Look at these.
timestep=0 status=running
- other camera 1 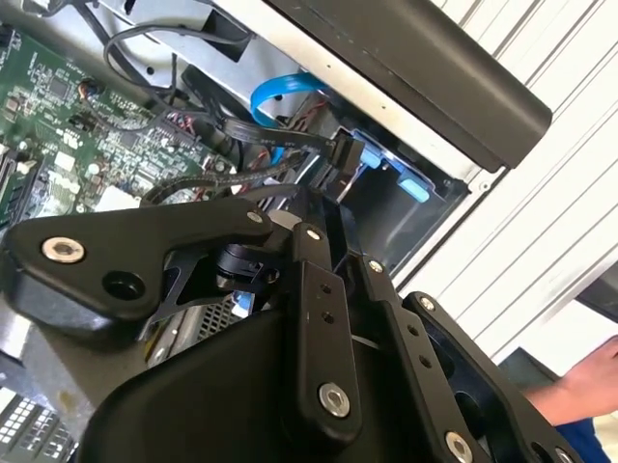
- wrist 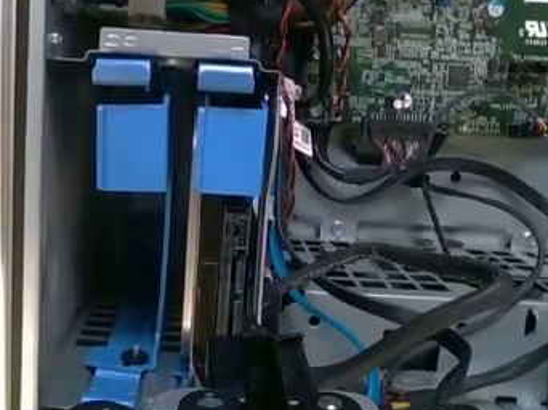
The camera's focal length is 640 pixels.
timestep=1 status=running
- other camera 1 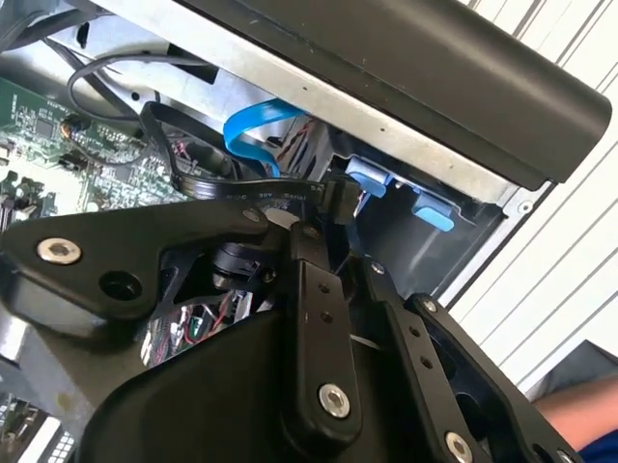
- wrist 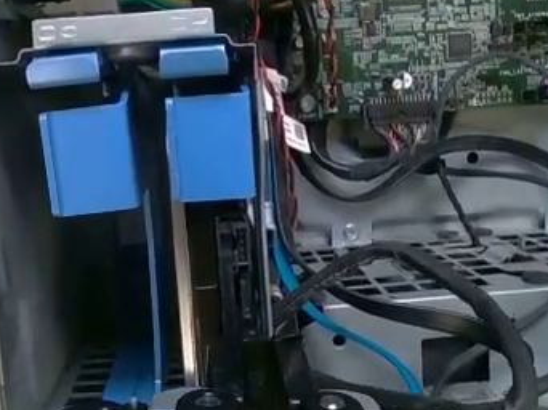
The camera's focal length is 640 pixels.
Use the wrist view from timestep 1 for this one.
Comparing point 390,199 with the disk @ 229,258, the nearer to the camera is the disk @ 229,258.
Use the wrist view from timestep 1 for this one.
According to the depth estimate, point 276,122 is 0.236 m from the camera.
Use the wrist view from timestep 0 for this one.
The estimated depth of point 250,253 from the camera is 0.202 m.
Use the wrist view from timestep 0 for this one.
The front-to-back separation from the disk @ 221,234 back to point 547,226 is 0.160 m.
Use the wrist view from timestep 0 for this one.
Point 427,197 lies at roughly 0.326 m from the camera.
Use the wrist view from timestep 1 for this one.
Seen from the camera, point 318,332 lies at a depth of 0.222 m.
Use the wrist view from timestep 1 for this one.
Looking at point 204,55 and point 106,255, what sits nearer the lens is point 204,55.
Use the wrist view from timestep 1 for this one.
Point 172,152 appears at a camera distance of 0.153 m.
